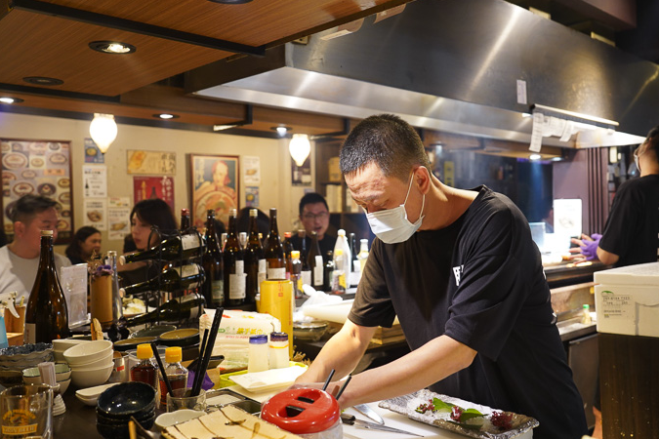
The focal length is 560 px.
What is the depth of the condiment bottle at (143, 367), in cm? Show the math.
Edges: (148, 343), (148, 384)
Actual size: about 11.4 cm
Size in pixels = 384 - 343 = 41 px
Depth = focal length * actual size / size in pixels = 560 * 11.4 / 41 = 155.7 cm
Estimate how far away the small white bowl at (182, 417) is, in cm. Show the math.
Edges: (157, 425), (202, 411)
Actual size: about 10.7 cm
Size in pixels = sqrt((202 - 157)^2 + (425 - 411)^2) = 47 px
Depth = focal length * actual size / size in pixels = 560 * 10.7 / 47 = 127.5 cm
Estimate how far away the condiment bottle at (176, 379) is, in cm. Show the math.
Edges: (169, 347), (165, 405)
Actual size: about 15.4 cm
Size in pixels = sqrt((169 - 165)^2 + (405 - 347)^2) = 58 px
Depth = focal length * actual size / size in pixels = 560 * 15.4 / 58 = 148.7 cm
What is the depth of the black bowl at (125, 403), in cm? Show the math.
Edges: (97, 400), (154, 400)
Actual size: about 13.6 cm
Size in pixels = 154 - 97 = 57 px
Depth = focal length * actual size / size in pixels = 560 * 13.6 / 57 = 133.6 cm
